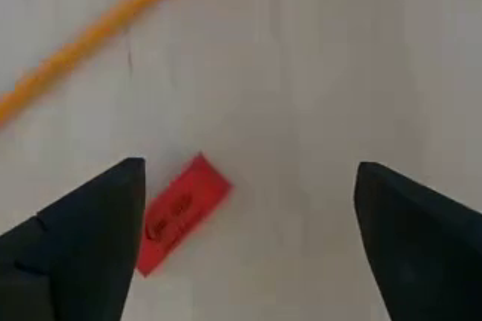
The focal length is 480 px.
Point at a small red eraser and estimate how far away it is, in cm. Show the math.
Position in the image: (178, 210)
Opposite edges: (155, 198), (190, 233)
Size in the image = √((190 - 155)² + (233 - 198)²) = 49 px
Actual size ≈ 1.9 cm
Depth = focal length × actual size / size in the image = 480 × 1.9 / 49 = 18.6 cm
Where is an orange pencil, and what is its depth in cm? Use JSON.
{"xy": [103, 30], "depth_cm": 20.2}
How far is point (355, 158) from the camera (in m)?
0.194
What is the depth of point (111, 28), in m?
0.203
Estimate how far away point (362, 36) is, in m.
0.198
